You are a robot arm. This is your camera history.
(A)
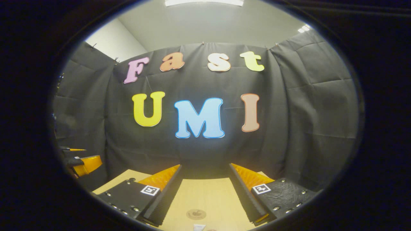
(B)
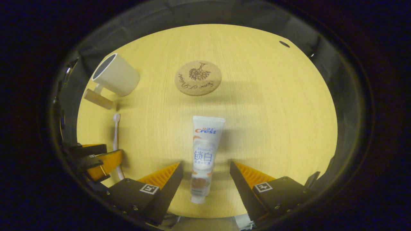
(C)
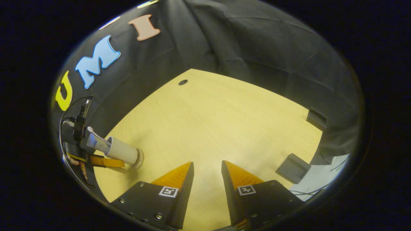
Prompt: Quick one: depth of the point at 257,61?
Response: The point at 257,61 sits about 45.6 cm away.

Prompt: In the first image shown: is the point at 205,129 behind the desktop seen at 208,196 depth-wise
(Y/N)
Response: Y

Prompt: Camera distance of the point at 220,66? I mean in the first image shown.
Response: That's 77.6 cm.

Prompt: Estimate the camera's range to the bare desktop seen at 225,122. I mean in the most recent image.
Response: Maybe 28.2 cm.

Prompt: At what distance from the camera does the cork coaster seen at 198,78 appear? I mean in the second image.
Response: That's 18.6 cm.

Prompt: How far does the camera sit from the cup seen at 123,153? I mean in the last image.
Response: 21.2 cm.

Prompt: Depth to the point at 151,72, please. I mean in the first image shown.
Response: Close to 78.8 cm.

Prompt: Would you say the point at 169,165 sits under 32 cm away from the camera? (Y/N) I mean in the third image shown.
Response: Y

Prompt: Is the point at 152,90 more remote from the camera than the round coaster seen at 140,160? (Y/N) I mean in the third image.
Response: Y

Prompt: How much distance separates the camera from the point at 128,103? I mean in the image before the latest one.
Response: 19.0 cm, roughly.

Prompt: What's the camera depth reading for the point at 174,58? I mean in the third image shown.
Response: Roughly 55.8 cm from the viewpoint.

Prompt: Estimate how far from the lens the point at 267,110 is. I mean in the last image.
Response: It's roughly 25.8 cm from the lens.

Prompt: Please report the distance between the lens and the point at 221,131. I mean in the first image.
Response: Looks like 71.3 cm.

